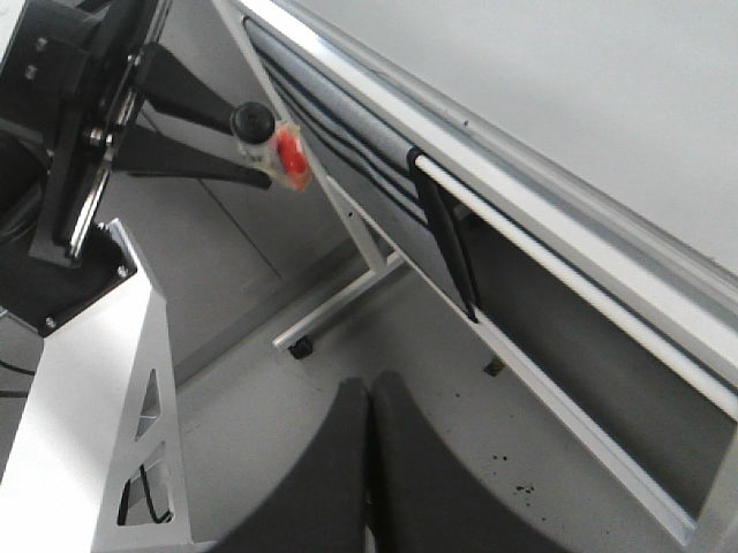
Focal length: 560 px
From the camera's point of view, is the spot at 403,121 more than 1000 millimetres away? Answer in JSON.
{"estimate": false}
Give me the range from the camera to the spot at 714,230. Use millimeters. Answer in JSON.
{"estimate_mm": 234}
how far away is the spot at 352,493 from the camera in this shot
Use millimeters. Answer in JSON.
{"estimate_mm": 72}
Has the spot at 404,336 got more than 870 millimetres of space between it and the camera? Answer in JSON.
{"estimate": true}
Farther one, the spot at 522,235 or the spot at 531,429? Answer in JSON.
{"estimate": "spot at 531,429"}
